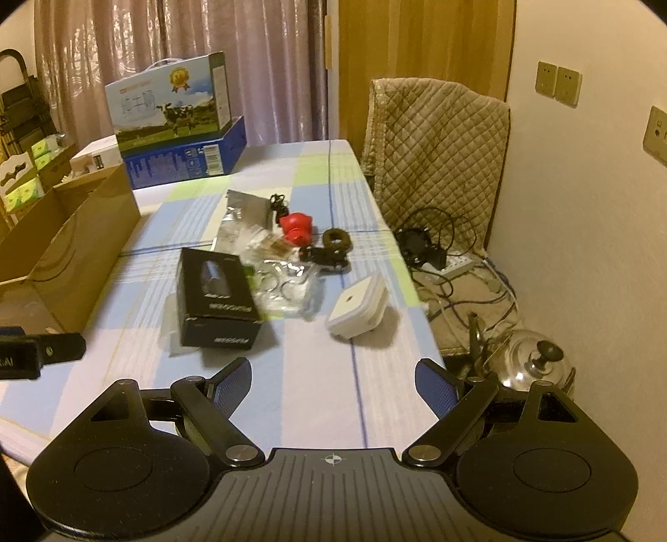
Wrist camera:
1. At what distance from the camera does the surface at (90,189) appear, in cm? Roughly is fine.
47 cm
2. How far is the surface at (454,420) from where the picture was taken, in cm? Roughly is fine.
7 cm
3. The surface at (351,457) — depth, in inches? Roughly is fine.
2 in
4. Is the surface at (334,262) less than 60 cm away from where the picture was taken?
yes
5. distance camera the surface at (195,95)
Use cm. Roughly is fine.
52 cm
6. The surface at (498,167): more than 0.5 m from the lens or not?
yes
